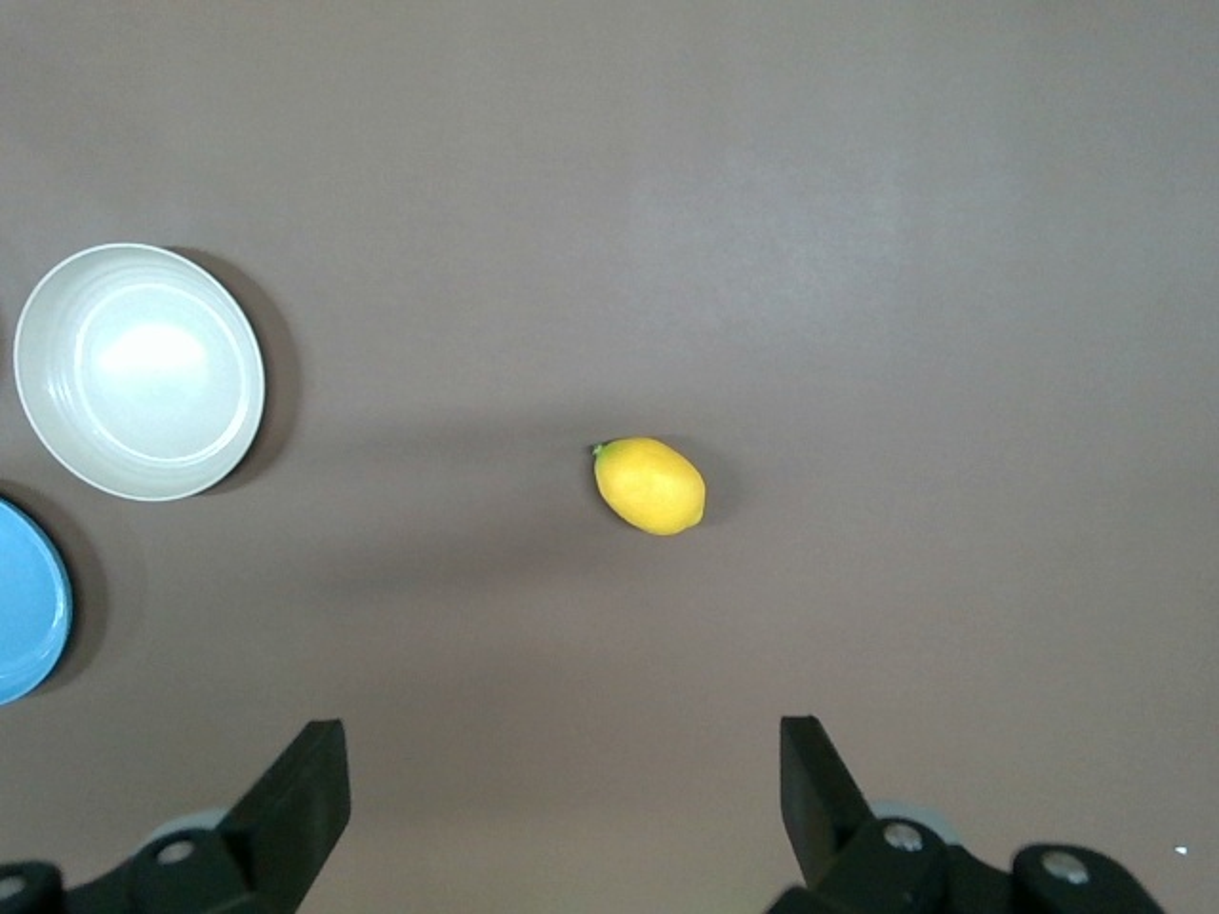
To grasp the lemon, what opening width is needed (cm)?
Answer: 7.6
